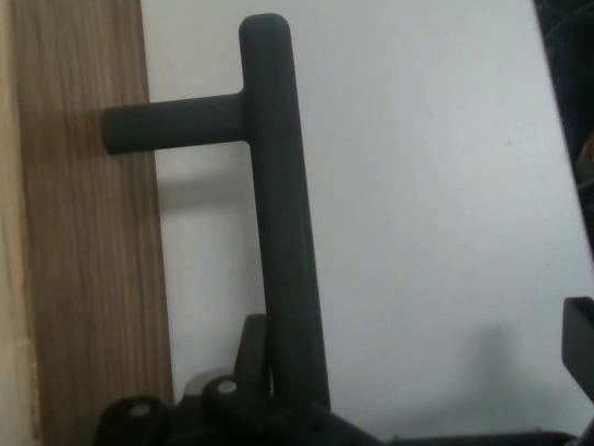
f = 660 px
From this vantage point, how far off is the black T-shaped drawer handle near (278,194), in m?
0.161
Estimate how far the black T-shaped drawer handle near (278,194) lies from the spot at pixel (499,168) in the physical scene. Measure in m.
0.120
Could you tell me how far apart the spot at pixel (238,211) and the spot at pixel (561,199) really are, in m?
0.121
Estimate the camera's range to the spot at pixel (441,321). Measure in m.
0.244
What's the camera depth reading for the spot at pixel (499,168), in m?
0.248
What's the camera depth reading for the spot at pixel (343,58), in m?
0.255
